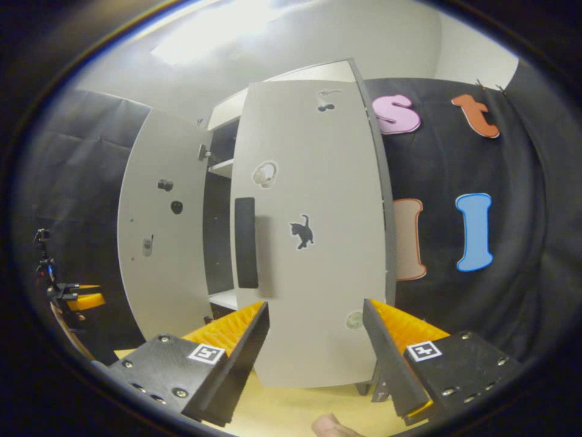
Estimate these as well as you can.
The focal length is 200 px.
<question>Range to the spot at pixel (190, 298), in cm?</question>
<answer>44.2 centimetres</answer>
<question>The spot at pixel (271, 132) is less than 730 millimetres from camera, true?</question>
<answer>yes</answer>
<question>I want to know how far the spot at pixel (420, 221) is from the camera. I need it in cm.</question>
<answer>54.9 centimetres</answer>
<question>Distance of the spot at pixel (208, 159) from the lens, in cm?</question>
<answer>55.5 centimetres</answer>
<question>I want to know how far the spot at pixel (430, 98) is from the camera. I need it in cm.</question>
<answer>49.8 centimetres</answer>
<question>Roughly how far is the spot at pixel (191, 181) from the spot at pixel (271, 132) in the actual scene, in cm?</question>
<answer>32.1 centimetres</answer>
